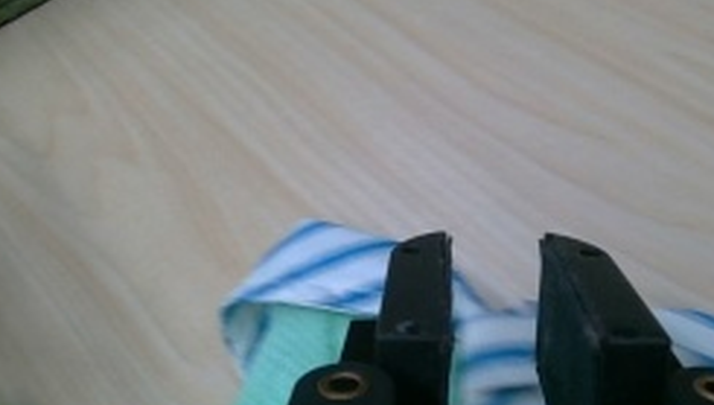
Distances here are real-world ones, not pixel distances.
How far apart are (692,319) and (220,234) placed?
5.85 inches

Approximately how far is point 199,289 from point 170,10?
0.488ft

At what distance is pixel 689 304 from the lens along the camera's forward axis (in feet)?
0.552

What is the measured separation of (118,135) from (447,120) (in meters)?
0.127

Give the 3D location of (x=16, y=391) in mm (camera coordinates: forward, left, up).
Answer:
(199, 102, -57)

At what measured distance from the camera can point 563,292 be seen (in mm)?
87

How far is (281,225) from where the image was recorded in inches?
8.43

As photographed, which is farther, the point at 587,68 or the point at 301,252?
the point at 587,68

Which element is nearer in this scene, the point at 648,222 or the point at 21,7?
the point at 648,222

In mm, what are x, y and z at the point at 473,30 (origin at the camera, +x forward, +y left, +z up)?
(250, -46, 68)

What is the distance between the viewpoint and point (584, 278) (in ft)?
0.284

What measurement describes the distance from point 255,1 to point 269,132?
8.0cm

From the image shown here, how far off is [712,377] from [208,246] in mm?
173

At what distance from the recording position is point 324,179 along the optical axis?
0.222 meters

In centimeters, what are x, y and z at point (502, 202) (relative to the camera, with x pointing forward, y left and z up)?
(20.1, -4.7, 0.0)

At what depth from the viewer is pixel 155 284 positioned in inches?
8.32

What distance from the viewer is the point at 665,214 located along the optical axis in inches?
7.31

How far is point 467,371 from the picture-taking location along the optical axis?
0.545 feet

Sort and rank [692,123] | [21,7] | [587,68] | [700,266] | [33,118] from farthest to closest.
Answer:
[21,7] → [33,118] → [587,68] → [692,123] → [700,266]

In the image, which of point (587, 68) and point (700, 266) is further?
point (587, 68)

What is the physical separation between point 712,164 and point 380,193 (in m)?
0.108

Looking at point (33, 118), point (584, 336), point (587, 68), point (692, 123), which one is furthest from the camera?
point (33, 118)

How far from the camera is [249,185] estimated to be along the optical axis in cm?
22.7
